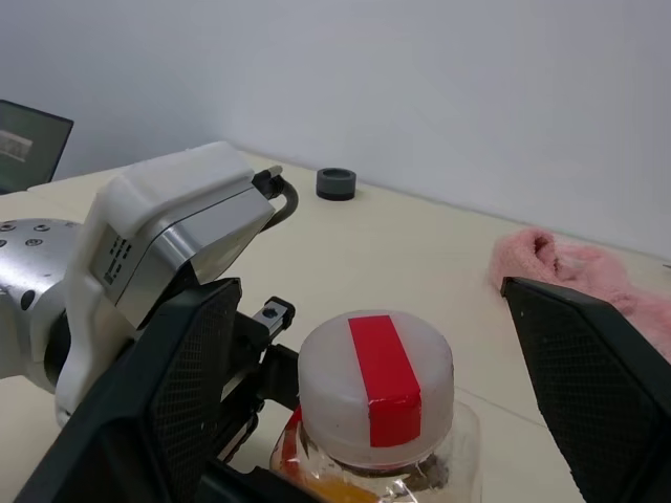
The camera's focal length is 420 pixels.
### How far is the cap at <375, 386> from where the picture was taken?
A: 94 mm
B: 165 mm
A

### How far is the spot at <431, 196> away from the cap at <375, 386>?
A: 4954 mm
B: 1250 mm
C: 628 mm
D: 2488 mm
C

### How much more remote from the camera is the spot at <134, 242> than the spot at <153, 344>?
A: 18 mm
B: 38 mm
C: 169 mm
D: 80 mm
B

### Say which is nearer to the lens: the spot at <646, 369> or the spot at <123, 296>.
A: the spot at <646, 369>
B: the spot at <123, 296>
A

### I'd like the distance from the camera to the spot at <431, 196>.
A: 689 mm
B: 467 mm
A

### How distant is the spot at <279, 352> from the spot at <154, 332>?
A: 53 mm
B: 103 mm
B

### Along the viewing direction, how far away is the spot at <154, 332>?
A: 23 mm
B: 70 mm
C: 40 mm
B

